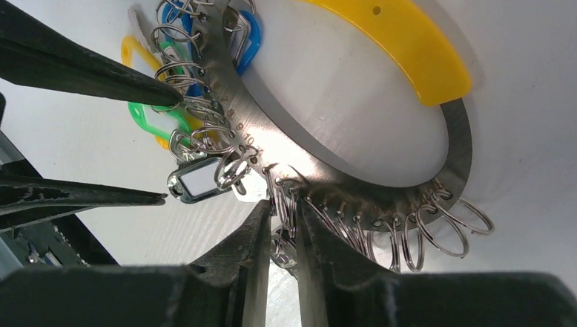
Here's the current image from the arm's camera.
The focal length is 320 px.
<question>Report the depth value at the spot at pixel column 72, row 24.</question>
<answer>8.0 in</answer>
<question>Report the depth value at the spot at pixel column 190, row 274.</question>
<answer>1.3 in</answer>
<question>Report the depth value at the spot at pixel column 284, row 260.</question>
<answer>6.3 in</answer>
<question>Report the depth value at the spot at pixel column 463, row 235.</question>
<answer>4.8 in</answer>
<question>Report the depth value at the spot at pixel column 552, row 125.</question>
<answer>4.0 in</answer>
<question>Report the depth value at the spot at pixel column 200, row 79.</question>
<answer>6.0 in</answer>
